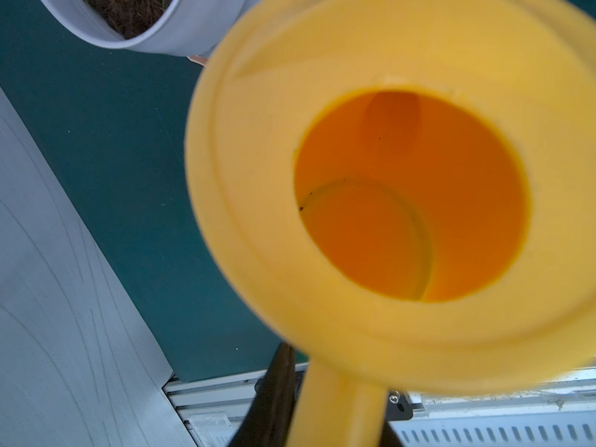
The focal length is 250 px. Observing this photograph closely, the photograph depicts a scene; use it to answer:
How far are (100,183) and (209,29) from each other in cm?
31.1

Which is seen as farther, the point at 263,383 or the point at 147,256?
the point at 147,256

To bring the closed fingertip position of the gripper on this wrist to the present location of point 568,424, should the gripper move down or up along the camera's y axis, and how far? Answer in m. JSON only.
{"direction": "down", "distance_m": 0.123}

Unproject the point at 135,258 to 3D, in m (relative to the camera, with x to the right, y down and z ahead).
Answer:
(-0.232, 0.047, 0.383)

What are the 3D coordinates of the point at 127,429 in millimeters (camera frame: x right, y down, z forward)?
(-254, 289, 403)

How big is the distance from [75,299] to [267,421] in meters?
0.470

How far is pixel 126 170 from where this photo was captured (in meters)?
0.336

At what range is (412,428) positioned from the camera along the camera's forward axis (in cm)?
26.7

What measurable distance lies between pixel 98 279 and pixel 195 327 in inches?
7.37

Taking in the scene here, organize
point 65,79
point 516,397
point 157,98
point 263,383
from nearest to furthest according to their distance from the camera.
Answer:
point 263,383 → point 516,397 → point 157,98 → point 65,79

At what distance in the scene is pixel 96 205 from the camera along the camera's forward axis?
380mm

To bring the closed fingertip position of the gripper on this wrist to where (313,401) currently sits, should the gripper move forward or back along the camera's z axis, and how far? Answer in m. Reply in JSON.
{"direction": "back", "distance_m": 0.044}

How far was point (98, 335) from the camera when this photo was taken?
1.344ft

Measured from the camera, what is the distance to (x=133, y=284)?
403mm

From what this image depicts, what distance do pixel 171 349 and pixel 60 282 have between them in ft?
0.595

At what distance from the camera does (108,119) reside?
1.051 feet

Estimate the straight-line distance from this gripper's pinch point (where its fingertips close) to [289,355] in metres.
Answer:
0.017

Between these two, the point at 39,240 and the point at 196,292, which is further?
the point at 39,240

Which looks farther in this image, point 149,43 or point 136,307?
point 136,307

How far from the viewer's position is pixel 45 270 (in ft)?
1.265

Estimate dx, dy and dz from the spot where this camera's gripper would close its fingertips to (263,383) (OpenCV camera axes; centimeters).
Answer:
(-1.8, -0.4, -2.0)

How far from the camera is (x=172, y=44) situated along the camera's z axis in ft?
0.478

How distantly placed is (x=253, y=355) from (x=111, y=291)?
26.3 cm

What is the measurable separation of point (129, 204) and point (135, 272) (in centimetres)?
10.1

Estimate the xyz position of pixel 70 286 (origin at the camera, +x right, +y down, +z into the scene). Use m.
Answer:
(-0.336, 0.088, 0.402)

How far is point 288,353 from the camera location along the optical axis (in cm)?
8.5

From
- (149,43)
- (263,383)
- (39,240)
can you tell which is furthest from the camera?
(39,240)
